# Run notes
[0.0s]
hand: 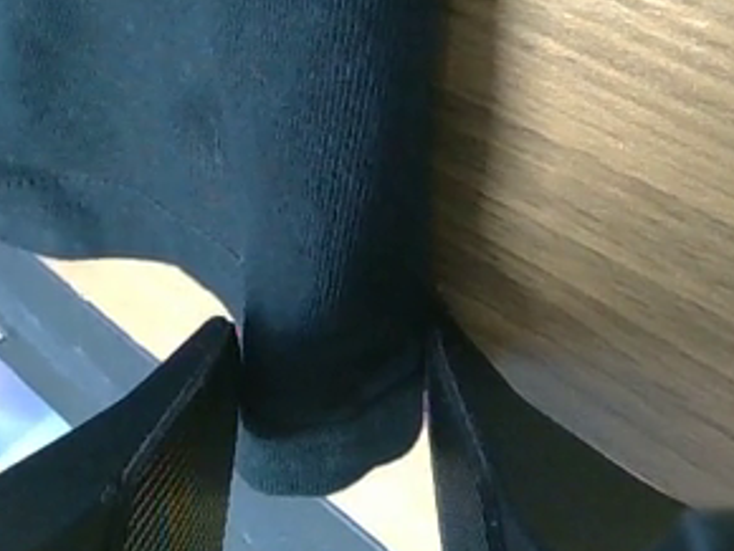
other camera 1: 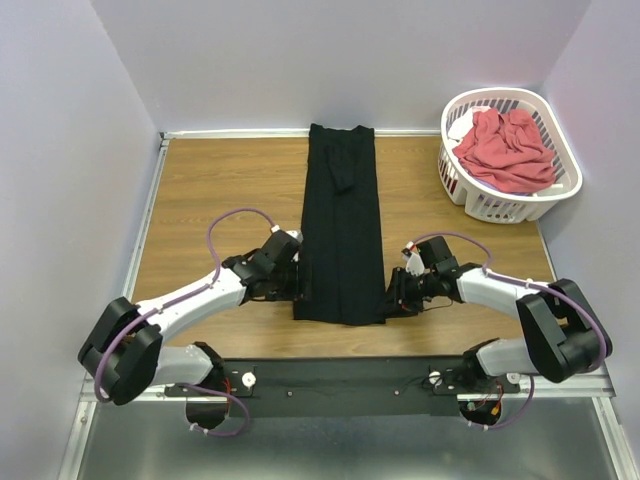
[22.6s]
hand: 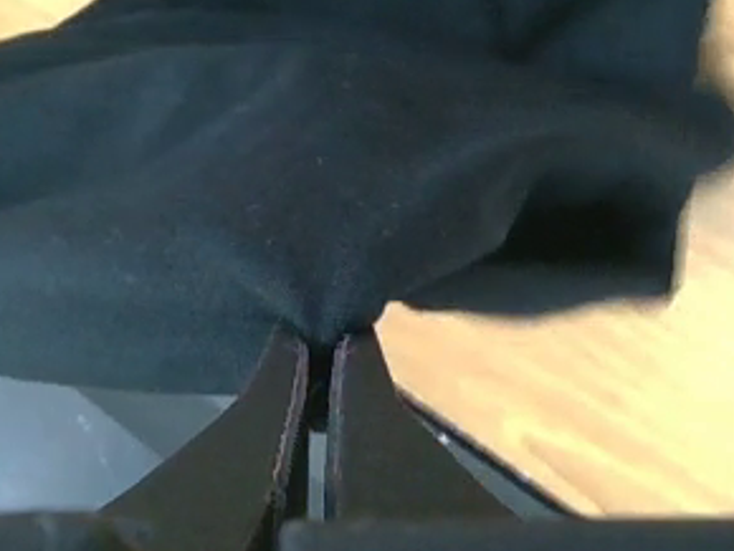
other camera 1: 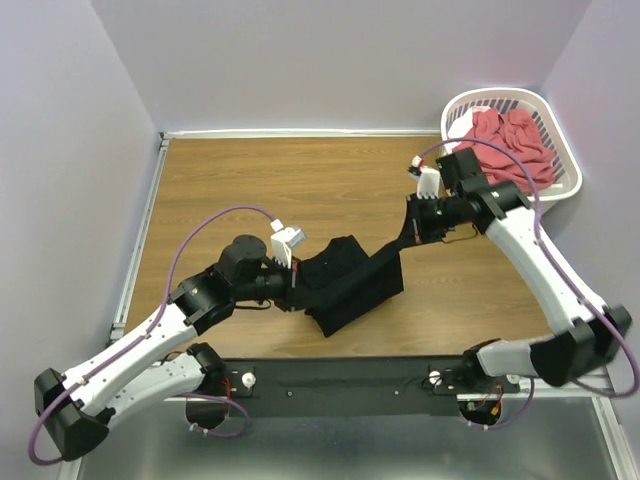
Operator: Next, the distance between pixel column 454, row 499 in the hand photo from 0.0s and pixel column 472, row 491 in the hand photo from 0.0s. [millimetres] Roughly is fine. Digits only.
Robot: 22
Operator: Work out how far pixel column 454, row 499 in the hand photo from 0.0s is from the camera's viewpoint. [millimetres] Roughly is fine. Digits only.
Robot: 120
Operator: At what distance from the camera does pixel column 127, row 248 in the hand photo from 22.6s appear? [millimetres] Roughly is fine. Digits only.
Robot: 169
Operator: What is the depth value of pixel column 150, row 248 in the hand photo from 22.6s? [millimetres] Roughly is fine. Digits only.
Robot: 166
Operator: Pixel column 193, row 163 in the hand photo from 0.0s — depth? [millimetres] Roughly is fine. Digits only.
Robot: 158
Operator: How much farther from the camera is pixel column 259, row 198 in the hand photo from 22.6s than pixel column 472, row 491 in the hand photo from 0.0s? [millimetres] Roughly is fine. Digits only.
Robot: 66
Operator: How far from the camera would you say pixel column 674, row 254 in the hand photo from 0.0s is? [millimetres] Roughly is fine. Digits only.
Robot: 104
